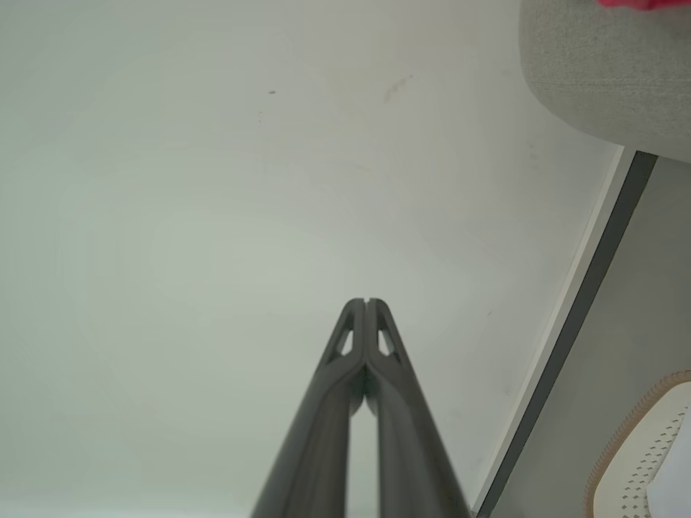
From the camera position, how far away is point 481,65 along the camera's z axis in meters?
0.480

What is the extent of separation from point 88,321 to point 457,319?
67.0 cm

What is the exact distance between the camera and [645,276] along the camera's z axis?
0.527 m

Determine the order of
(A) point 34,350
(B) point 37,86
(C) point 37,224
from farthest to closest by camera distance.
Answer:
(A) point 34,350, (C) point 37,224, (B) point 37,86

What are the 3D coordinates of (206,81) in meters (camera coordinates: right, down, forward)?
(-0.184, -0.234, 0.489)

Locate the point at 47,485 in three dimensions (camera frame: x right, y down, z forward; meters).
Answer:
(-0.738, 0.560, 0.827)

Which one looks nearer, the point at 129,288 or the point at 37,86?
the point at 37,86

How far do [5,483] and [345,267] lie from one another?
3.337ft

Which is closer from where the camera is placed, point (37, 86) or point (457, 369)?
point (37, 86)

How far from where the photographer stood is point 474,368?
688 millimetres

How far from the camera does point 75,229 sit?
570 mm

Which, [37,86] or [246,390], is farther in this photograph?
[246,390]

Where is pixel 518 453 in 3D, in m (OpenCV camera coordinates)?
(0.421, 0.477, 0.787)

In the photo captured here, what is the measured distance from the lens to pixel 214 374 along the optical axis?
0.691m

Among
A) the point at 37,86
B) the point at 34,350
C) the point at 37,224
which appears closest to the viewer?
the point at 37,86

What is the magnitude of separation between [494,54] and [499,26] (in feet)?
0.106

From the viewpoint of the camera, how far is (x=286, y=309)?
0.630 metres

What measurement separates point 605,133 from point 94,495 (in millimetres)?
1241

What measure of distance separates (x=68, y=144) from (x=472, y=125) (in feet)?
1.886

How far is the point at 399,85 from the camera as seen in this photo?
0.490 meters

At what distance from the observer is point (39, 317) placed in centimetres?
63.3

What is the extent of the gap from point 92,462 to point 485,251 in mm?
984

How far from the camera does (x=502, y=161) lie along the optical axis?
0.530 metres
